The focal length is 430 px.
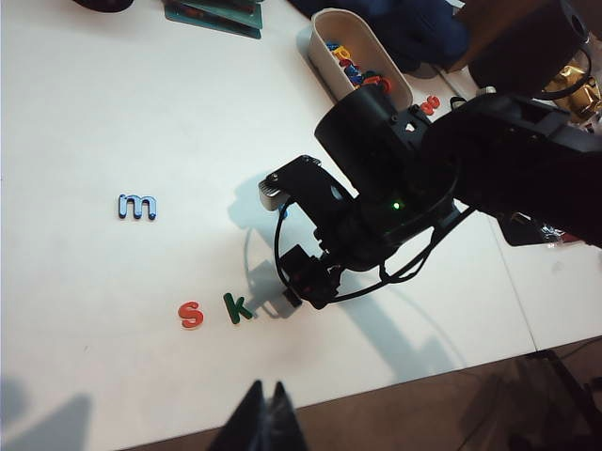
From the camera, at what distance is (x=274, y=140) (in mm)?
541

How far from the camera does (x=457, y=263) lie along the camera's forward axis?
0.608m

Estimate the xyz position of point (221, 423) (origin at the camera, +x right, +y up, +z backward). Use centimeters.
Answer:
(-7.8, -17.6, -38.3)

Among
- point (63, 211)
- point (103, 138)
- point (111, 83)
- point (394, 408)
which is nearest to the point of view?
point (63, 211)

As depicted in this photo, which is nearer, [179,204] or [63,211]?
[63,211]

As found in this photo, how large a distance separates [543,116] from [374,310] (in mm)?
308

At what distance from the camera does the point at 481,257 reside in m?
0.637

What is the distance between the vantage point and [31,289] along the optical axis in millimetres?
355

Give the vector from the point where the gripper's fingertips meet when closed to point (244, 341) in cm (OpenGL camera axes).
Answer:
(-5.5, -7.5, -32.6)

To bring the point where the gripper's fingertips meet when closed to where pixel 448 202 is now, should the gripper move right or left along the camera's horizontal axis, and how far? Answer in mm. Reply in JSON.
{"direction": "right", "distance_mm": 98}

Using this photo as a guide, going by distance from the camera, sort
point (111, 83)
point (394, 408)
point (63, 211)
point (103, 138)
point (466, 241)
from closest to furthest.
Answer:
point (63, 211) < point (103, 138) < point (111, 83) < point (466, 241) < point (394, 408)

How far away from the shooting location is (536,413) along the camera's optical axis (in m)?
1.556

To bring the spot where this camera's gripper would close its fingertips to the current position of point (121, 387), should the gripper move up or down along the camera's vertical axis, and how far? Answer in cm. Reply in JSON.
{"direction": "down", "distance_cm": 9.6}

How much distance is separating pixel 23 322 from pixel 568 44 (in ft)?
2.892

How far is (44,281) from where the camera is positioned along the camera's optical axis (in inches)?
14.26

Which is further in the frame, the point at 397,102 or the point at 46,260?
the point at 397,102

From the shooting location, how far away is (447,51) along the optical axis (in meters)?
0.690

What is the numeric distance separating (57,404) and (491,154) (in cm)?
36.0

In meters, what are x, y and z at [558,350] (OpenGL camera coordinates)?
(0.983, -0.491, -1.693)

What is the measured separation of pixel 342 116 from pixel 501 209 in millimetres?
124

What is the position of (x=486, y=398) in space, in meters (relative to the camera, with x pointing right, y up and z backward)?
(0.611, -0.593, -1.477)

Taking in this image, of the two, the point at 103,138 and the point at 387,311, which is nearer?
the point at 103,138

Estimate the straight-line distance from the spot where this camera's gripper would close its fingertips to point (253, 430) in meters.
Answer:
0.012

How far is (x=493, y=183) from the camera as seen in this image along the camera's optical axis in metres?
0.248

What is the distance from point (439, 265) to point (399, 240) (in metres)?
0.284

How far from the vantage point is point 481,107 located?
0.824ft

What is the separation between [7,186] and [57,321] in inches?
5.11
